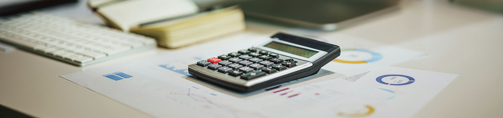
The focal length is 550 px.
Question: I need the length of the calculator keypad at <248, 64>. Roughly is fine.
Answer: 9 centimetres

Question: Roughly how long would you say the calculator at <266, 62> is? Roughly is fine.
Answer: 14 centimetres

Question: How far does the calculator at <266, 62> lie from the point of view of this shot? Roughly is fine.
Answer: 51 centimetres

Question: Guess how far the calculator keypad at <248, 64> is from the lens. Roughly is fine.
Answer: 51 centimetres

